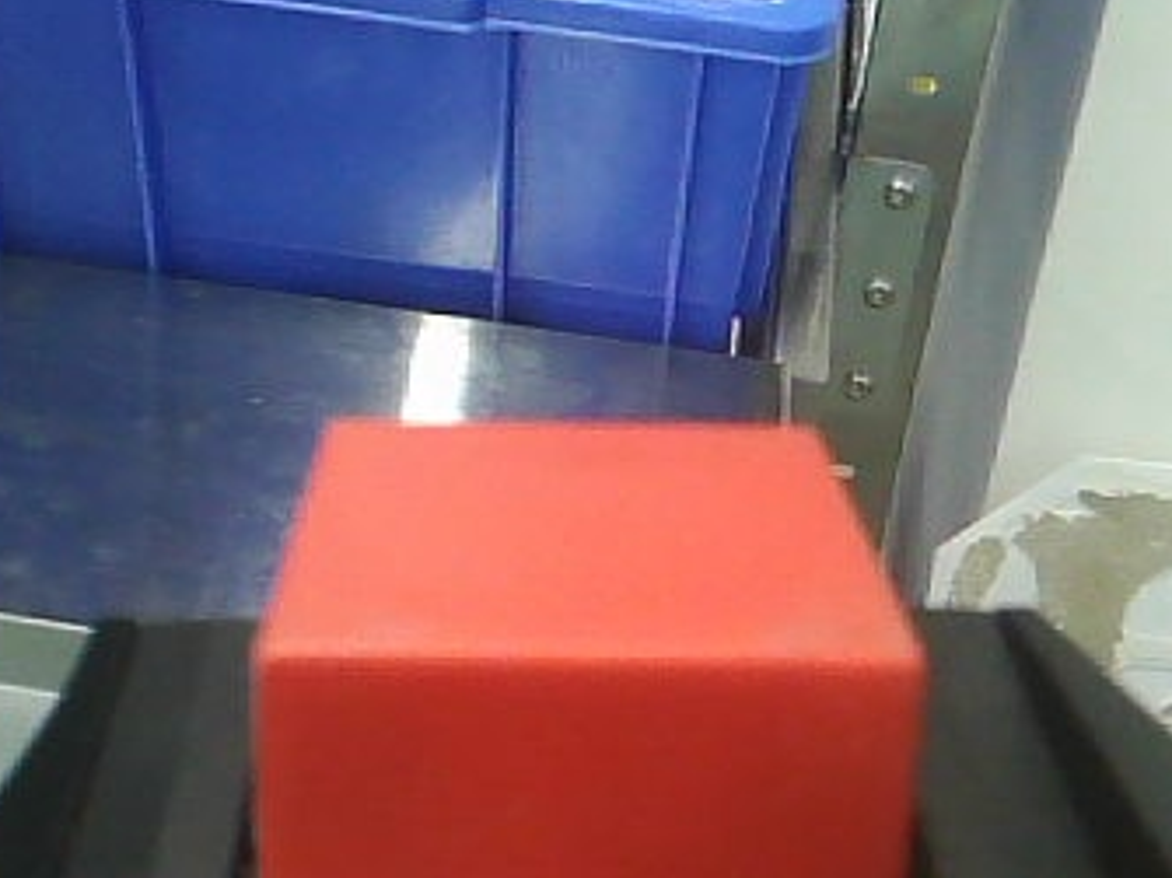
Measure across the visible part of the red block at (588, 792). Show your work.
Physical span ≈ 3.2 cm
Edge pixels: (257, 792), (907, 792)
Span in the image = 907 − 257 = 650 px
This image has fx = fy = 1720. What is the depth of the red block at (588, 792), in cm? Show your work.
Distance from the camera = focal length × physical span ÷ span in the image = 1720 × 3.2 ÷ 650 = 8.5 cm
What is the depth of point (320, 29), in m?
0.599
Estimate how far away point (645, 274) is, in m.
0.642
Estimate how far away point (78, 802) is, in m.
0.091
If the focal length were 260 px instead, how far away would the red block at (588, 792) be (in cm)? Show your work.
Distance from the camera = focal length × physical span ÷ span in the image = 260 × 3.2 ÷ 650 = 1.3 cm
